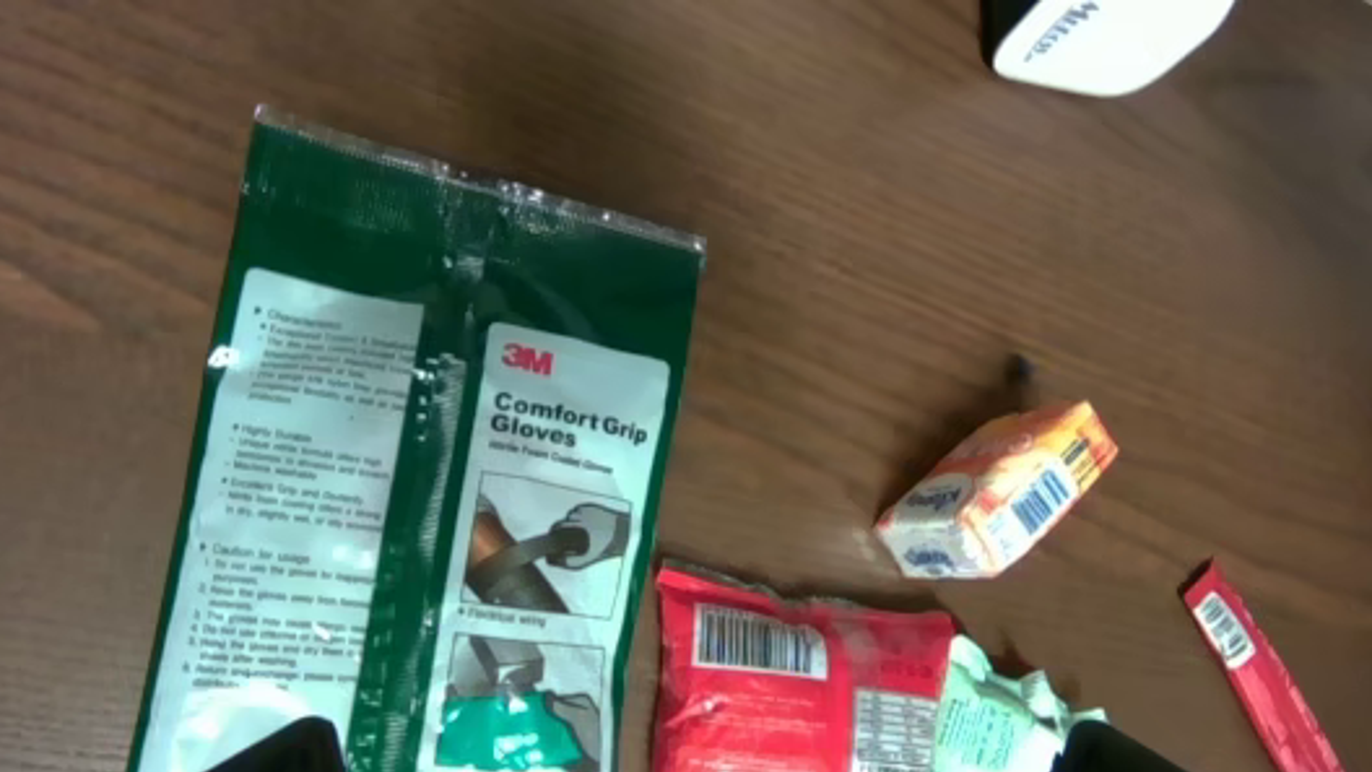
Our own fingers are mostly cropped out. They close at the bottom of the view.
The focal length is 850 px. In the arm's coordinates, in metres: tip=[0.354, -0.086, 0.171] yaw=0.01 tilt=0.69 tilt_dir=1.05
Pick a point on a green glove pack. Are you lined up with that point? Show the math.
Green glove pack: pixel (445, 360)
Spot straight below the gripper: (466, 650)
Gap right in the image ≈ -0.010 m
Gap up in the image ≈ 0.086 m
Image right, in the arm's axes = (cos(yaw), sin(yaw)) = (cos(0.01), sin(0.01)) = (1.000, 0.010)
Image up, in the arm's axes = (-sin(yaw), cos(yaw)) = (-0.010, 1.000)
Move = gap right × image right + gap up × image up = -0.010 × (1.000, 0.010) + 0.086 × (-0.010, 1.000) = (-0.011, 0.086) m
New position = tip + move = (0.354, -0.086) + (-0.011, 0.086) = (0.343, 0.000) m
Length of the move = √((-0.011)² + 0.086²) = 0.087 m
Lined up (within 0.02 m)? 0.087 ≥ 0.02, so no
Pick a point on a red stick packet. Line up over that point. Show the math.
Red stick packet: pixel (1284, 718)
Spot straight below the gripper: (466, 650)
Gap right in the image ≈ 0.364 m
Gap up in the image ≈ -0.039 m
Image right, in the arm's axes = (cos(yaw), sin(yaw)) = (cos(0.01), sin(0.01)) = (1.000, 0.010)
Image up, in the arm's axes = (-sin(yaw), cos(yaw)) = (-0.010, 1.000)
Move = gap right × image right + gap up × image up = 0.364 × (1.000, 0.010) + (-0.039) × (-0.010, 1.000) = (0.364, -0.035) m
New position = tip + move = (0.354, -0.086) + (0.364, -0.035) = (0.718, -0.121) m
Length of the move = √(0.364² + (-0.035)²) = 0.366 m
Lined up already (within 0.02 m)? 0.366 ≥ 0.02, so no
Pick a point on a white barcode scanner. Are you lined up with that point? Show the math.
White barcode scanner: pixel (1087, 48)
Spot straight below the gripper: (466, 650)
Gap right in the image ≈ 0.233 m
Gap up in the image ≈ 0.240 m
Image right, in the arm's axes = (cos(yaw), sin(yaw)) = (cos(0.01), sin(0.01)) = (1.000, 0.010)
Image up, in the arm's axes = (-sin(yaw), cos(yaw)) = (-0.010, 1.000)
Move = gap right × image right + gap up × image up = 0.233 × (1.000, 0.010) + 0.240 × (-0.010, 1.000) = (0.231, 0.242) m
New position = tip + move = (0.354, -0.086) + (0.231, 0.242) = (0.585, 0.156) m
Length of the move = √(0.231² + 0.242²) = 0.335 m
Lined up (within 0.02 m)? 0.335 ≥ 0.02, so no
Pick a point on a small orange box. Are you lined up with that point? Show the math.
Small orange box: pixel (1001, 489)
Spot straight below the gripper: (466, 650)
Gap right in the image ≈ 0.164 m
Gap up in the image ≈ 0.052 m
Image right, in the arm's axes = (cos(yaw), sin(yaw)) = (cos(0.01), sin(0.01)) = (1.000, 0.010)
Image up, in the arm's axes = (-sin(yaw), cos(yaw)) = (-0.010, 1.000)
Move = gap right × image right + gap up × image up = 0.164 × (1.000, 0.010) + 0.052 × (-0.010, 1.000) = (0.163, 0.054) m
New position = tip + move = (0.354, -0.086) + (0.163, 0.054) = (0.517, -0.032) m
Length of the move = √(0.163² + 0.054²) = 0.172 m
Lined up (within 0.02 m)? 0.172 ≥ 0.02, so no
